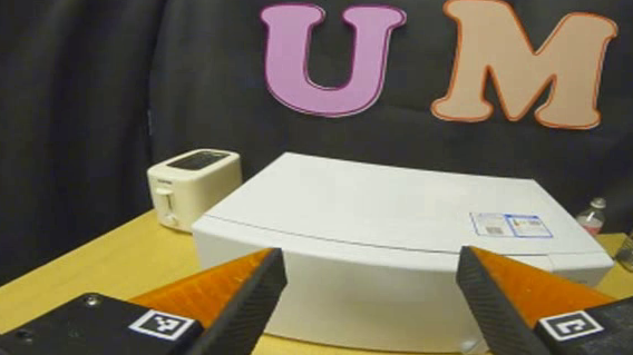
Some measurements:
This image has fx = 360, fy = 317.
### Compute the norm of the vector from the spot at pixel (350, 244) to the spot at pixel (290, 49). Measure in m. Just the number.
0.534

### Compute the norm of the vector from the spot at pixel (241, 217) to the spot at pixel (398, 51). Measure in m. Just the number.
0.469

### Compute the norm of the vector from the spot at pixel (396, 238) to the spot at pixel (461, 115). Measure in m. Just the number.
0.395

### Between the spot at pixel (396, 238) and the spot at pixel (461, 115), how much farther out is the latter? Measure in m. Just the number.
0.279

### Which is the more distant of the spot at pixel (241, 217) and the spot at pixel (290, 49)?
spot at pixel (290, 49)

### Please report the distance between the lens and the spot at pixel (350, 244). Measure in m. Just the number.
0.324

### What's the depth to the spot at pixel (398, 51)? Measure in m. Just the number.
0.617

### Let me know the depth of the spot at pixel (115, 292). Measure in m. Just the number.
0.480

